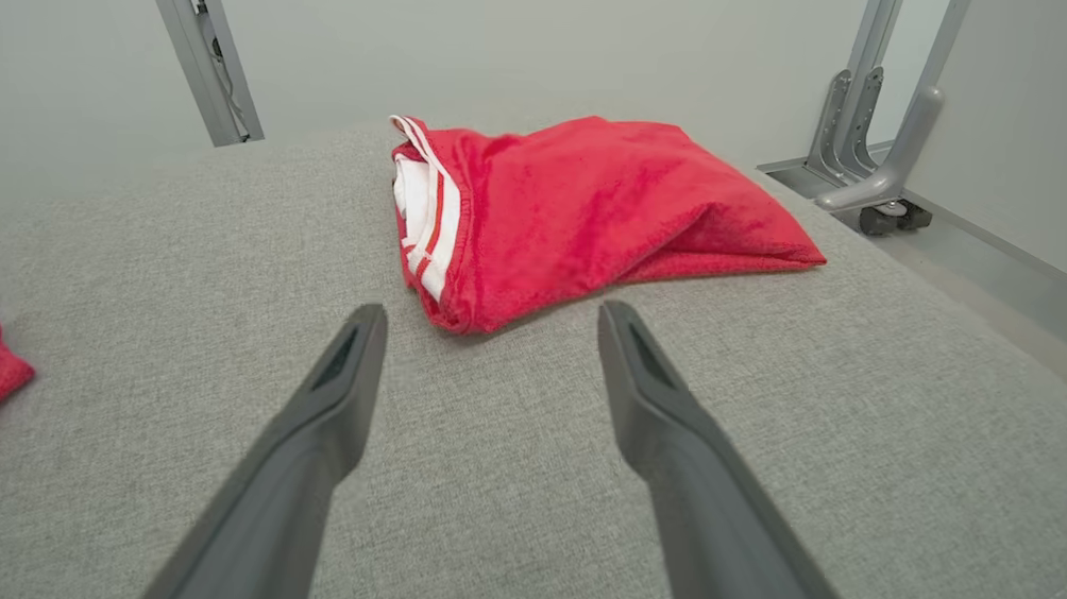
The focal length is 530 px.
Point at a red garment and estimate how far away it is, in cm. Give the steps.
Location: (572, 209)
Edges: (400, 224), (797, 224)
Size in the image = 797 - 400 = 397 px
Actual size ≈ 20.3 cm
Depth = focal length · actual size / size in the image = 530 · 20.3 / 397 = 27.1 cm
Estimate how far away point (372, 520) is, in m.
0.173
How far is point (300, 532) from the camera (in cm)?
6.4
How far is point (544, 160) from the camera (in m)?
0.297
